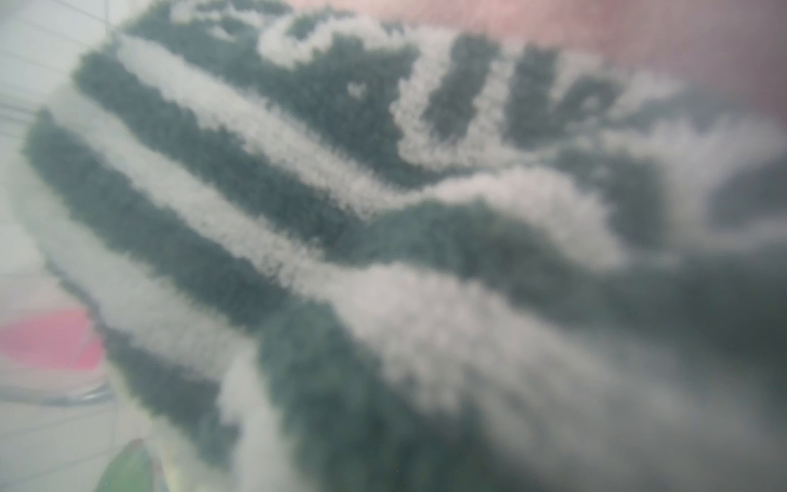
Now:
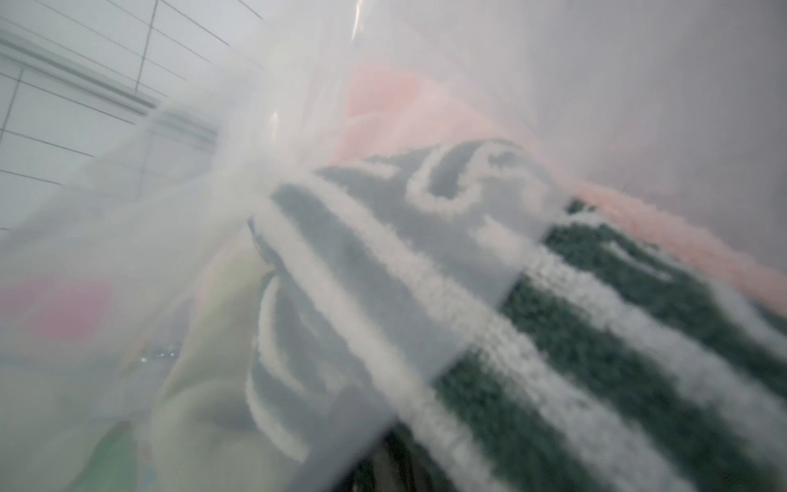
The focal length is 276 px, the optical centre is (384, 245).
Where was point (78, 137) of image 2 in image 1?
hidden
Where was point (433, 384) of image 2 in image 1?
moved
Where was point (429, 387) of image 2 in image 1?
moved
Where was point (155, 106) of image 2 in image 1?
hidden
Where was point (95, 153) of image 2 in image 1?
hidden
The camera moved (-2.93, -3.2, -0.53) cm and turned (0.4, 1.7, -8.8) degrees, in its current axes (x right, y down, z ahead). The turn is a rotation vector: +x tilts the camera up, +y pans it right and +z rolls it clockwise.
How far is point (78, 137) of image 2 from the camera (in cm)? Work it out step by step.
Same point in image 1: hidden, so can't triangulate
Depth by eye: about 48.2 cm
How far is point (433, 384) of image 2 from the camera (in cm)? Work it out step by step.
Same point in image 1: it moved, so can't triangulate
Depth by eye: about 4.5 cm
